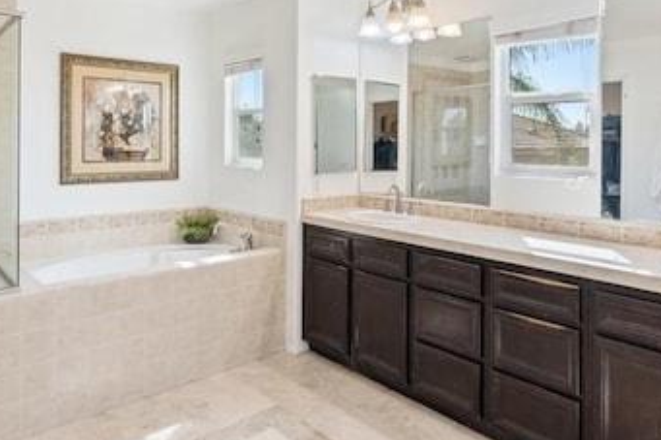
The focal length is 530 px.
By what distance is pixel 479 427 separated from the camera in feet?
8.92

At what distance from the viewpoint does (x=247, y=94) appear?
4.02m

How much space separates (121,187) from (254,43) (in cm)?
150

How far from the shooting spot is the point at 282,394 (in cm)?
314

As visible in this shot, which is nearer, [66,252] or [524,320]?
[524,320]

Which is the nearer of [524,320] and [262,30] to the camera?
[524,320]

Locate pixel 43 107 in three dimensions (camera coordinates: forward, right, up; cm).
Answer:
(356, -201, 79)

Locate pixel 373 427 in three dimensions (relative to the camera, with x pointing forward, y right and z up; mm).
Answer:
(2812, 208, -1022)

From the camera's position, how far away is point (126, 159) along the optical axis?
400 cm

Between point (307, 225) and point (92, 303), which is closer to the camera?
point (92, 303)

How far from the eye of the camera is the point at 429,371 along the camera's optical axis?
2912 millimetres

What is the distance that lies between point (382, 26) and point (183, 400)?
270 cm

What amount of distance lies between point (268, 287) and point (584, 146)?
213 centimetres

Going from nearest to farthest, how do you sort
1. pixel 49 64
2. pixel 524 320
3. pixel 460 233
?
pixel 524 320, pixel 460 233, pixel 49 64

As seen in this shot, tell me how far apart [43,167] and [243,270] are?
5.24 feet

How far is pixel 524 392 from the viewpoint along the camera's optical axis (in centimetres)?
250

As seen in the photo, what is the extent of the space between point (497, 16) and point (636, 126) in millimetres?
1029

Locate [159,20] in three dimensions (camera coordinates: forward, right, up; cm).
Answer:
(400, -136, 159)

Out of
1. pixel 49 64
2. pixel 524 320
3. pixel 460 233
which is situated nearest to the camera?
pixel 524 320

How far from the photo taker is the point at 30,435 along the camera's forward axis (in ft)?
8.79

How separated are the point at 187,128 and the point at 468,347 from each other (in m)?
2.80

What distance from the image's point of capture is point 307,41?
11.5 feet

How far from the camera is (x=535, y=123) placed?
2984 millimetres
